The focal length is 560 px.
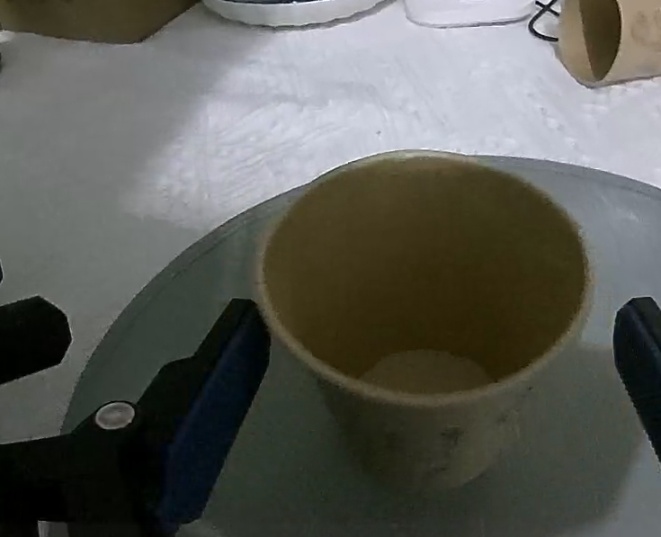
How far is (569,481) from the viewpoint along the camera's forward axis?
0.519 ft

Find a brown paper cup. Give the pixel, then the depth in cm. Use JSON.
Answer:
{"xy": [422, 322], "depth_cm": 18.4}

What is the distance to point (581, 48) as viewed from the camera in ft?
1.069

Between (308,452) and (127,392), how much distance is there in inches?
2.86

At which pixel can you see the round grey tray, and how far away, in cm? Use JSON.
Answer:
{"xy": [614, 511], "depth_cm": 14.8}

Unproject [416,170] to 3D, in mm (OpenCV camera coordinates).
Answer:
(22, -26, 142)

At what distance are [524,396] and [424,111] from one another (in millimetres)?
228

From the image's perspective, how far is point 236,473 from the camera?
0.176 meters

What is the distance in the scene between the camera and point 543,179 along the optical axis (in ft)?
0.831

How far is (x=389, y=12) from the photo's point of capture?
1.320ft

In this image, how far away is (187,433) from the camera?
0.282 feet

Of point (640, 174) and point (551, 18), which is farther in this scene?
point (551, 18)

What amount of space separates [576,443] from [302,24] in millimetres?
341

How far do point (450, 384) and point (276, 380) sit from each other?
0.200ft

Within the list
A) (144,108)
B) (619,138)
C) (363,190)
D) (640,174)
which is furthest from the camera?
(144,108)

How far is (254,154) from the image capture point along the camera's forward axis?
11.44 inches

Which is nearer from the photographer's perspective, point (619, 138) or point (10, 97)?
point (619, 138)

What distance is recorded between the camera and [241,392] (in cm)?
10.9

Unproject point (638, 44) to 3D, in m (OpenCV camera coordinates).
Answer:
(0.178, -0.127, 0.268)
